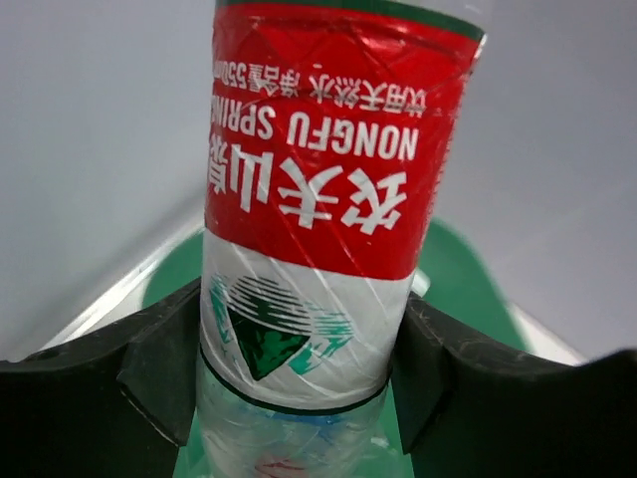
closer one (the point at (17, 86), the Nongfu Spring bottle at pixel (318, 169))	The Nongfu Spring bottle at pixel (318, 169).
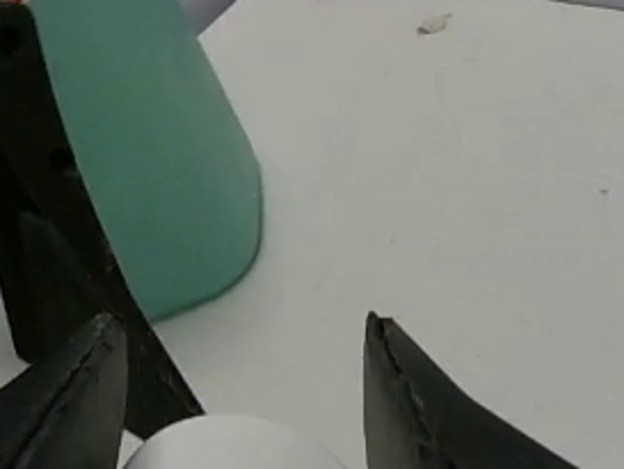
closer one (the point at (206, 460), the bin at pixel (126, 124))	The point at (206, 460).
